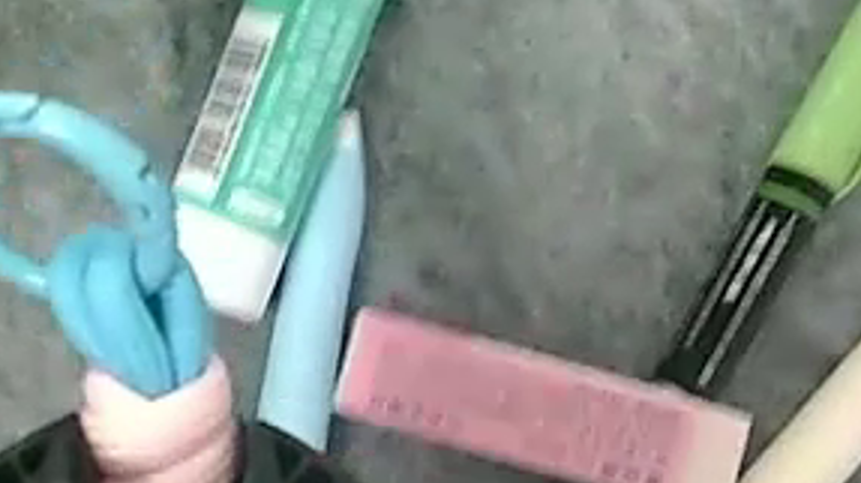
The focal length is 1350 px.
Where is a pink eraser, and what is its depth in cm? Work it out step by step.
Location: (538, 409)
Endpoints: (346, 361), (740, 468)
Size in the image = √((740 - 346)² + (468 - 361)²) = 408 px
True size ≈ 6.0 cm
Depth = focal length × true size / size in the image = 1350 × 6.0 / 408 = 19.9 cm
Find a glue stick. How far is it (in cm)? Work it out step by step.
Location: (292, 16)
Endpoints: (238, 15), (361, 62)
Size in the image = √((361 - 238)² + (62 - 15)²) = 132 px
True size ≈ 2.0 cm
Depth = focal length × true size / size in the image = 1350 × 2.0 / 132 = 20.5 cm
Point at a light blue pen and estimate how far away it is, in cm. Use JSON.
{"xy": [316, 289], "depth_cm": 20.4}
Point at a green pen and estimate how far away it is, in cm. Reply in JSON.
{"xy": [772, 244], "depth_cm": 21.5}
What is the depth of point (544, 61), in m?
0.218
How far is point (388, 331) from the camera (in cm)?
20.1
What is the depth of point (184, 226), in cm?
19.5
